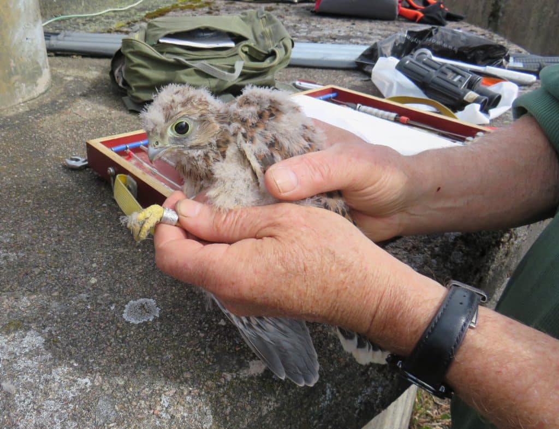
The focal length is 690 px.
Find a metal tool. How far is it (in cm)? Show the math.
Pixel: (400, 119)
Edges: (331, 99), (468, 138)
Size in the image = √((468 − 331)² + (138 − 99)²) = 142 px
True size ≈ 16.3 cm
Distance = focal length × true size ÷ size in the image = 690 × 16.3 ÷ 142 = 79.2 cm
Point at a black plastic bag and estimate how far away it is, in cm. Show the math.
Pixel: (438, 47)
Edges: (367, 48), (508, 50)
Size in the image = √((508 − 367)² + (50 − 48)²) = 141 px
True size ≈ 22.8 cm
Distance = focal length × true size ÷ size in the image = 690 × 22.8 ÷ 141 = 111.6 cm
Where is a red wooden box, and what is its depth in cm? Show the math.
Pixel: (173, 180)
Edges: (95, 169), (489, 130)
Size in the image = √((489 − 95)² + (169 − 130)²) = 396 px
True size ≈ 38.6 cm
Distance = focal length × true size ÷ size in the image = 690 × 38.6 ÷ 396 = 67.3 cm
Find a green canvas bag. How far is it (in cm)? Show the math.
Pixel: (204, 61)
Edges: (112, 69), (291, 42)
Size in the image = √((291 − 112)² + (69 − 42)²) = 181 px
True size ≈ 23.6 cm
Distance = focal length × true size ÷ size in the image = 690 × 23.6 ÷ 181 = 90.0 cm
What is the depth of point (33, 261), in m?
0.593
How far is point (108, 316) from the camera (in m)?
0.553
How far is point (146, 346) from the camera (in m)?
0.534
